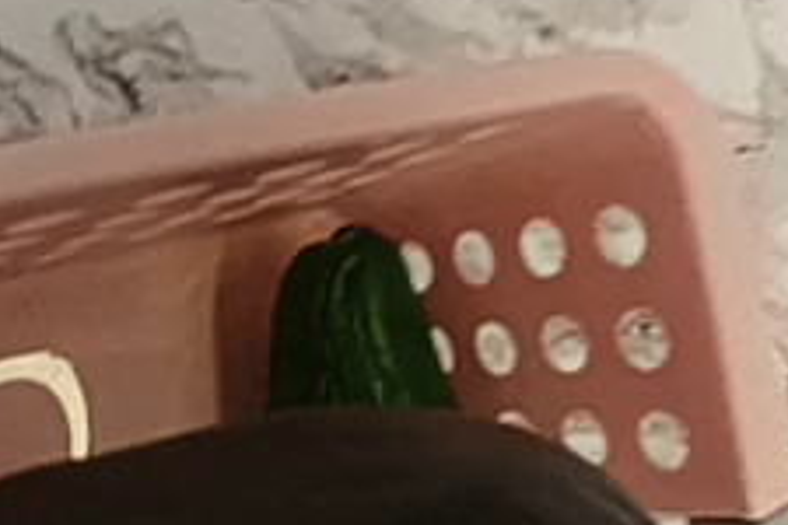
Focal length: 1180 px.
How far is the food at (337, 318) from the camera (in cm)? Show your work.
Physical span: about 2.3 cm
Edge pixels: (274, 318), (425, 318)
Apparent span = 425 - 274 = 151 px
Distance = focal length * physical span / apparent span = 1180 * 2.3 / 151 = 18.0 cm
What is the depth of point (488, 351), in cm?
18.5
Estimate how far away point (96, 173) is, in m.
0.109
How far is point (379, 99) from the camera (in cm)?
12.6
